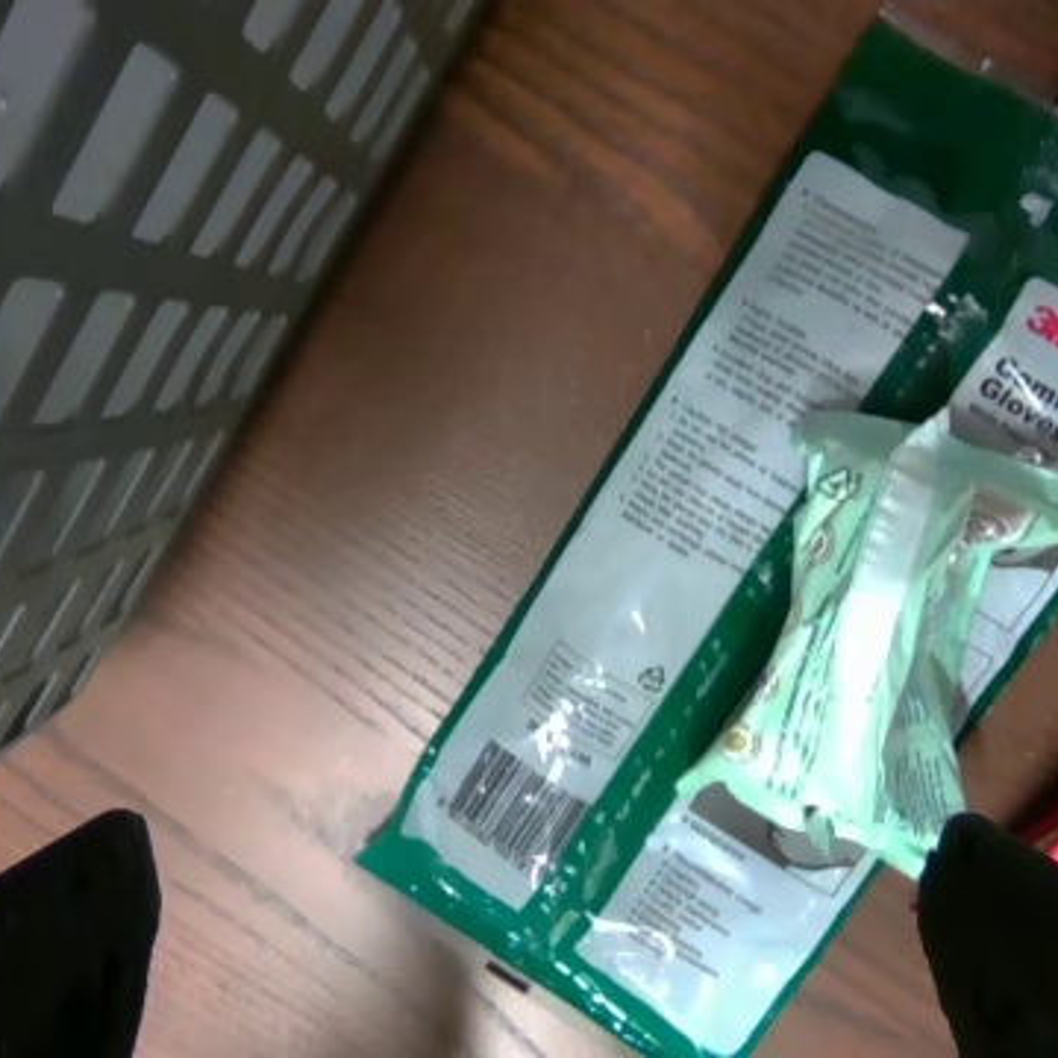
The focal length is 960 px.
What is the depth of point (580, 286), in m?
0.29
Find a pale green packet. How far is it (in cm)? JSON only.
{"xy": [833, 753], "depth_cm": 24.2}
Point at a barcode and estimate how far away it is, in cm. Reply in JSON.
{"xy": [512, 809], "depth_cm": 29.5}
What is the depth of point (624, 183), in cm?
28.3
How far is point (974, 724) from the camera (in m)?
0.28
